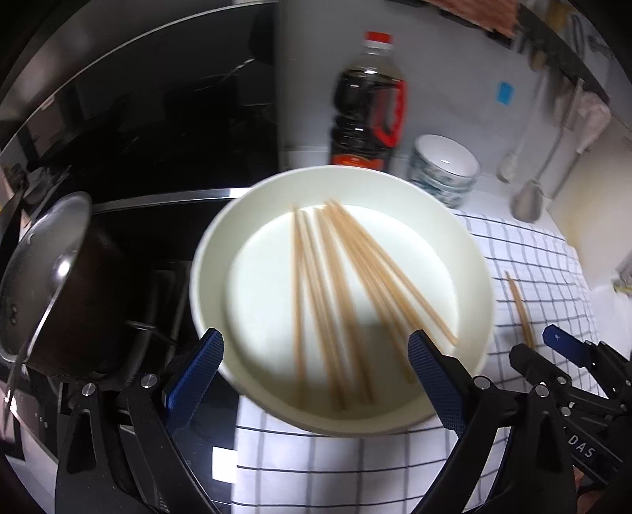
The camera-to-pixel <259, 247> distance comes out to 279 mm.
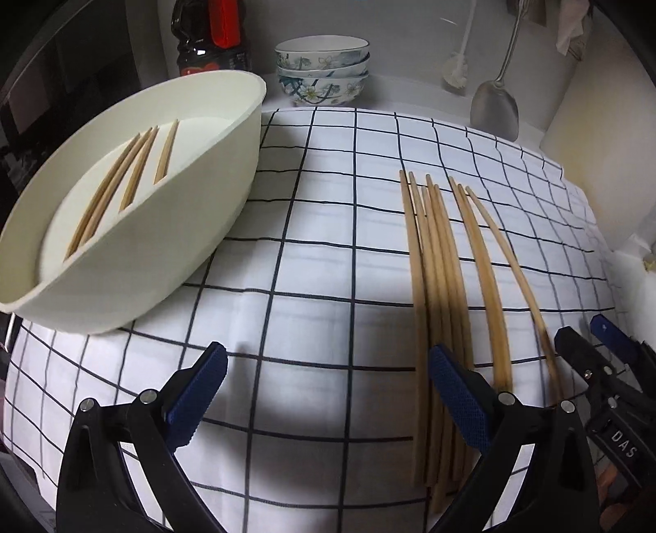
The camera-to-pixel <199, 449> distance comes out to 93 mm.
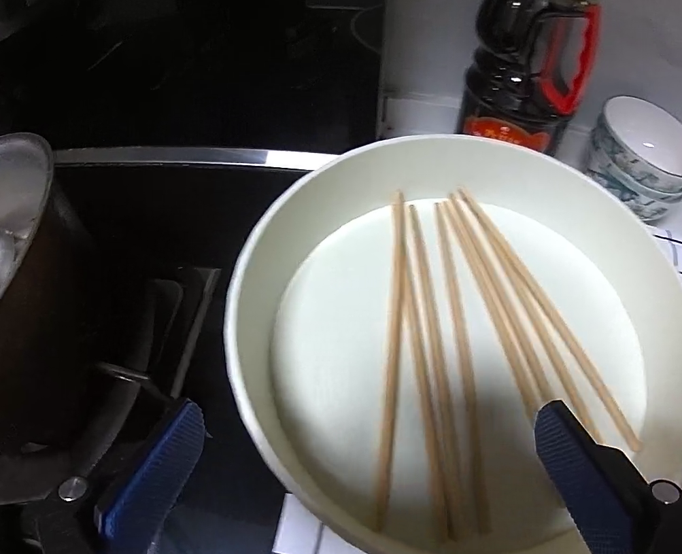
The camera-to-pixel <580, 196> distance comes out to 275 mm.
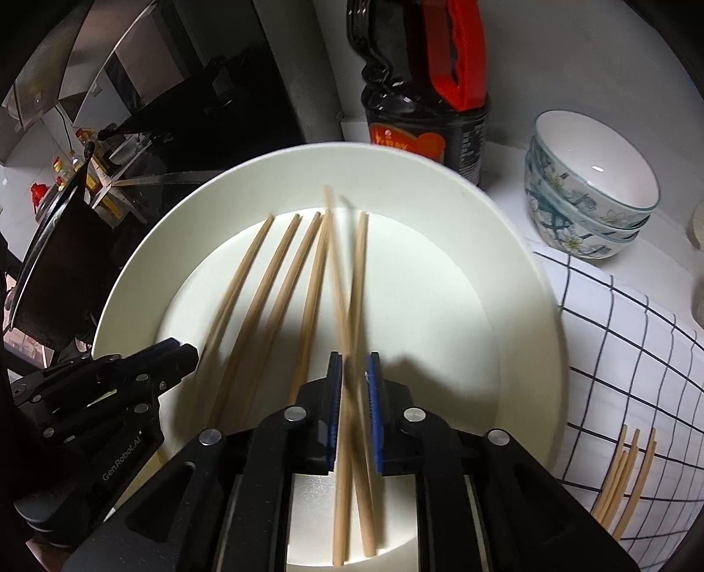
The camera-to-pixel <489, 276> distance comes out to 137 mm.
